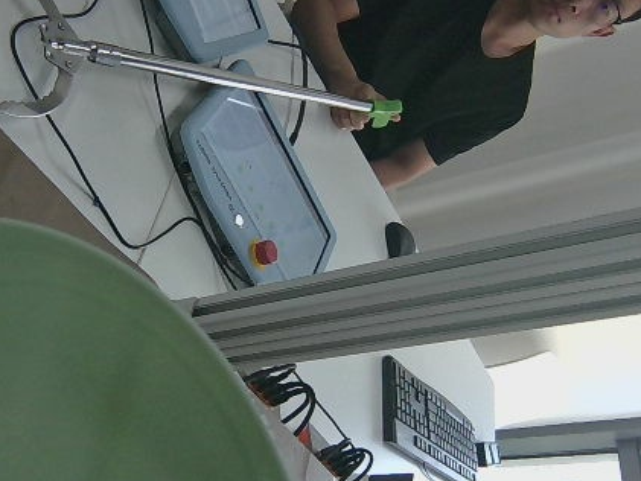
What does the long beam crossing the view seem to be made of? Metal, probably aluminium
I need the actual distance from pixel (251, 300) to pixel (411, 38), not the on-screen one. Looks like 105.1 centimetres.
Is it the case that pixel (251, 300) is closer to the camera than pixel (142, 323)? No
Between the operator at (462, 29) and pixel (124, 288), which is at greater depth? My answer is the operator at (462, 29).
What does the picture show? A person holds a grabber tool beside blue-grey control panels on a white table, with a metal beam, a keyboard and a large green round object also in view.
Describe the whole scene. The view is turned sideways, with a person in a dark T-shirt holding a silver grabber tool with a green handle over a white table. Blue-grey control panels with cables lie on the table, one of them with a red button. A large round green object fills one corner, and a metal beam separates the table from an area with a black keyboard and bundled cables.
Checking: how far is pixel (411, 38) from my camera right now? It's about 143.3 centimetres away.
